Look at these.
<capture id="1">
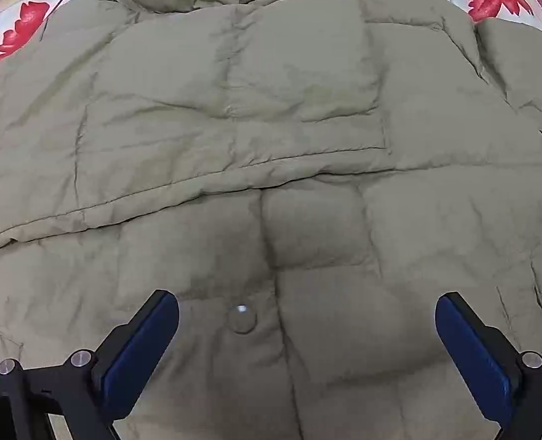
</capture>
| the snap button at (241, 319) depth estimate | 151 mm |
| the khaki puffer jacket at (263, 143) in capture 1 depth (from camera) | 170 mm |
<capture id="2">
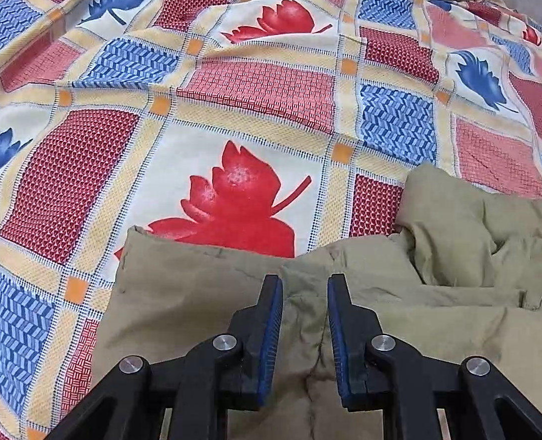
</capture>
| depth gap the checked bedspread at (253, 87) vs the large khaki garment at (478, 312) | 141 mm |
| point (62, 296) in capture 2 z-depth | 187 mm |
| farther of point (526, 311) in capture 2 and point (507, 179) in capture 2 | point (507, 179) in capture 2 |
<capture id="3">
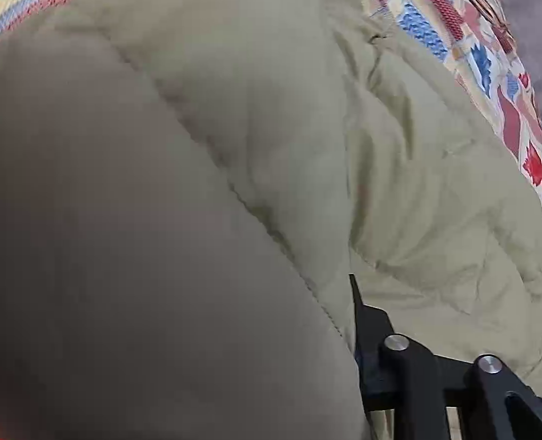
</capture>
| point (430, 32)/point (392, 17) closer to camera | point (392, 17) |
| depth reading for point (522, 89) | 522 mm |
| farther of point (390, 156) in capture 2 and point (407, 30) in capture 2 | point (407, 30) in capture 2 |
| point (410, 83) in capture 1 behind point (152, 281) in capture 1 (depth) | 29 mm |
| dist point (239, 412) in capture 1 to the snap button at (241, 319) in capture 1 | 49 mm |
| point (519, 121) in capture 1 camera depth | 170 mm |
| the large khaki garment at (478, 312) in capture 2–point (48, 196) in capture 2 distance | 332 mm |
